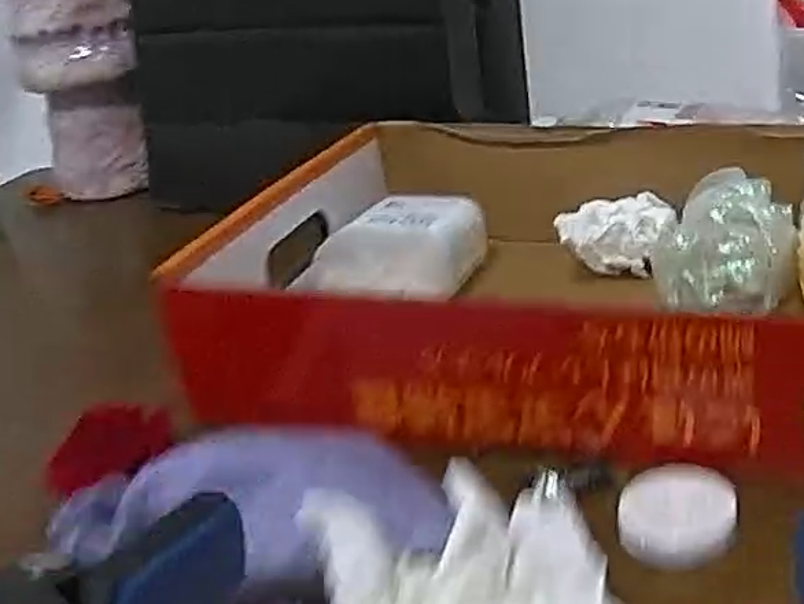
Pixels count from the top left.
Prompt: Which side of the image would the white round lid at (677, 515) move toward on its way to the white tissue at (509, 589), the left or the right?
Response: Left

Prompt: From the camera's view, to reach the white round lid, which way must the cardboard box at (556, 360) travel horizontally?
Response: Right

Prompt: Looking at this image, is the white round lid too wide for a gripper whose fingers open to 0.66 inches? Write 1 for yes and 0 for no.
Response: 1

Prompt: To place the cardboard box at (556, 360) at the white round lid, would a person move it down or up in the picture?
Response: Down

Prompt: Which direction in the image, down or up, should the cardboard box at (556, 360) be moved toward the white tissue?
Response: Down

